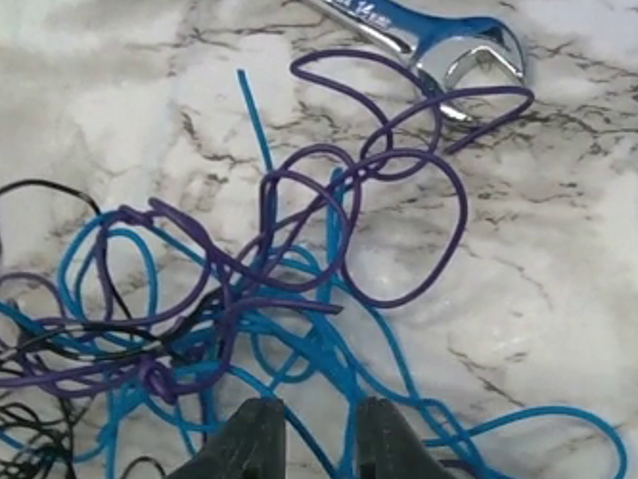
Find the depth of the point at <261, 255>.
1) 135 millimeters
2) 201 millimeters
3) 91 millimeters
2)
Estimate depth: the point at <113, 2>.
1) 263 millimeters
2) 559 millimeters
1)
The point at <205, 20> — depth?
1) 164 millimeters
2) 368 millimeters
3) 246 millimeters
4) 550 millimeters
3)
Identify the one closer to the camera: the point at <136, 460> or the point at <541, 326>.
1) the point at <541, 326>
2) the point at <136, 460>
1)
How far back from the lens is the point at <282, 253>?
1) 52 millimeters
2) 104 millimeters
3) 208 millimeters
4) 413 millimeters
3)
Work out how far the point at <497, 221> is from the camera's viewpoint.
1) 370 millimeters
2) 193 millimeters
2)
